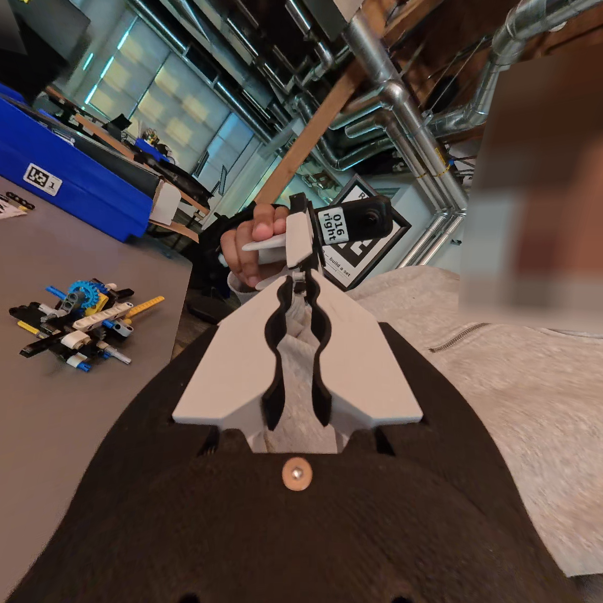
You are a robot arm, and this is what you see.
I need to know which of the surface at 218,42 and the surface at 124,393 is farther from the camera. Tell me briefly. The surface at 218,42, it's more distant.
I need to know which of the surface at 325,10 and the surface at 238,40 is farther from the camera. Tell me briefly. The surface at 238,40, it's more distant.
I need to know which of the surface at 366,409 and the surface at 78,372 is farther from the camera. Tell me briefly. The surface at 78,372, it's more distant.
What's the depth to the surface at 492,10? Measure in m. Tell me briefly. The depth is 2.05 meters.
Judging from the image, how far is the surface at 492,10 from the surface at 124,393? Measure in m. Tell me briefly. approx 3.49 meters
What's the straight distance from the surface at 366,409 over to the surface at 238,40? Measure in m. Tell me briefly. Best guess: 5.20 meters.
